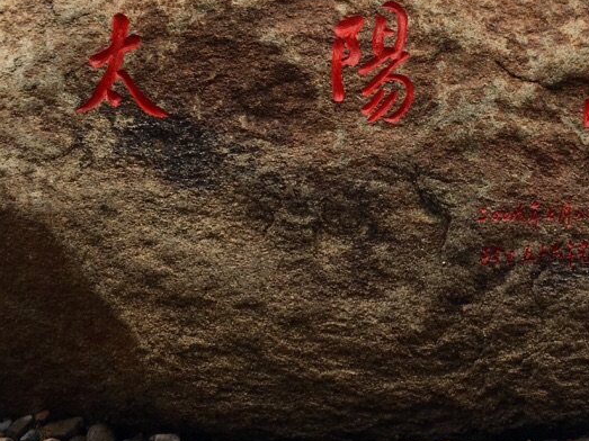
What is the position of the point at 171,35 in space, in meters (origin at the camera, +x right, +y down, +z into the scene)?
(-0.47, -0.72, 4.29)

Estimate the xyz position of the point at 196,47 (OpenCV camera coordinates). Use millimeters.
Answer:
(-376, -669, 4292)

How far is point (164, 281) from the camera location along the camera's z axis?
431cm

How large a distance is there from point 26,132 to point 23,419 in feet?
4.19

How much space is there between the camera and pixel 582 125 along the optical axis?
437cm

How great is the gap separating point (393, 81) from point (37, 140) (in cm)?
136

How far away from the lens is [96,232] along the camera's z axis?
4272 millimetres

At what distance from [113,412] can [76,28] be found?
5.16 ft

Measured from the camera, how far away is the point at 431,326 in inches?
172

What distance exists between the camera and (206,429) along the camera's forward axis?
4642 millimetres

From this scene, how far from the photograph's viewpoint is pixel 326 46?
14.1ft

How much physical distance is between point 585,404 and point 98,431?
6.55 feet

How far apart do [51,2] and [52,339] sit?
1.32 meters

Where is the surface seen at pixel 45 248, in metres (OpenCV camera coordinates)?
(-0.93, 0.10, 4.30)

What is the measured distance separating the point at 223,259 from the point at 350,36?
100cm

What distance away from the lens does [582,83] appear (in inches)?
172

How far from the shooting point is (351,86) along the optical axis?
429 cm

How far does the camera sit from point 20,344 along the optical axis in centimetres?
459
